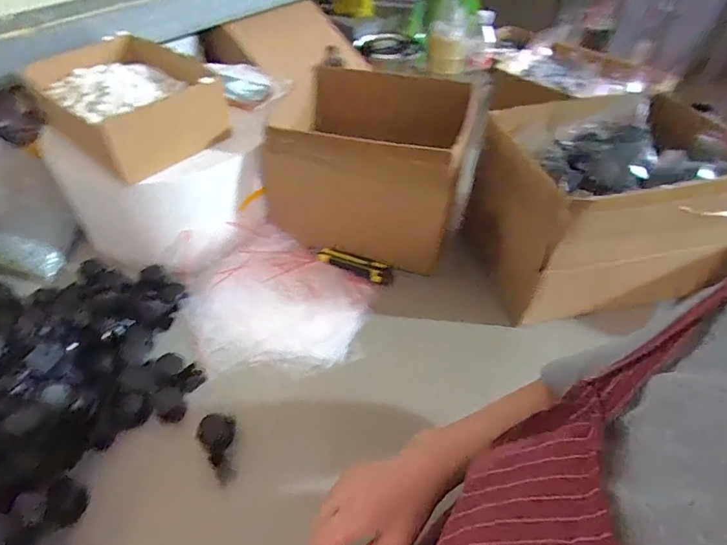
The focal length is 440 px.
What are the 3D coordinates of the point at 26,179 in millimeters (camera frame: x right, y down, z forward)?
(-601, -165, 736)

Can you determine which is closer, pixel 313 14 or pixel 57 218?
pixel 57 218

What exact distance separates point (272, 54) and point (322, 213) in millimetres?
622

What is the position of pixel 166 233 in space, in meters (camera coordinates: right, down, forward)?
(-0.337, -0.066, 0.727)

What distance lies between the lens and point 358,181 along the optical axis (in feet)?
2.291

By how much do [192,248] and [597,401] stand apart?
64.9 cm

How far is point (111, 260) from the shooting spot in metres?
0.816

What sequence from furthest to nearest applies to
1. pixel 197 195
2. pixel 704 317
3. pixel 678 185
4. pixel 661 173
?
pixel 197 195 → pixel 661 173 → pixel 678 185 → pixel 704 317

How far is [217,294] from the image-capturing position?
74.8cm

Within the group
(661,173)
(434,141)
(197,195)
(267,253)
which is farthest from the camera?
(434,141)

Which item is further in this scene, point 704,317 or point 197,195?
point 197,195

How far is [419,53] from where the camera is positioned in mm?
1311

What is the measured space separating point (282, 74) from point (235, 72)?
0.357 meters

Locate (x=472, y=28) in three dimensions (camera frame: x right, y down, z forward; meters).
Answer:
(0.264, -0.605, 1.128)

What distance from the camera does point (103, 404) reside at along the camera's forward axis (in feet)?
1.858

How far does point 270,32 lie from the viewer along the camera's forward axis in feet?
3.436

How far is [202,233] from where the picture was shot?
2.466 feet

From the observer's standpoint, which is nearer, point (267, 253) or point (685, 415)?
point (685, 415)

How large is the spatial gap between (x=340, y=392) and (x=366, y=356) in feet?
0.246

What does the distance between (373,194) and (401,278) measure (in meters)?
0.162

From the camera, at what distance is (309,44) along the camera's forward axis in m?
1.108

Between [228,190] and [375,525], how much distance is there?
1.830 ft

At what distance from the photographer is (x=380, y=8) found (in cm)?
156.9
